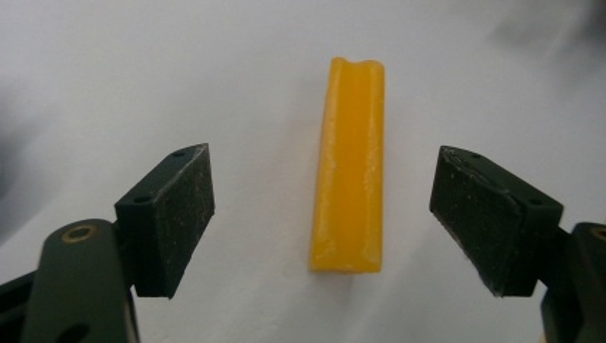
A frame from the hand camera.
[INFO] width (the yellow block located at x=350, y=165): 1 inch
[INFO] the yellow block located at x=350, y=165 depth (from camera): 6 inches
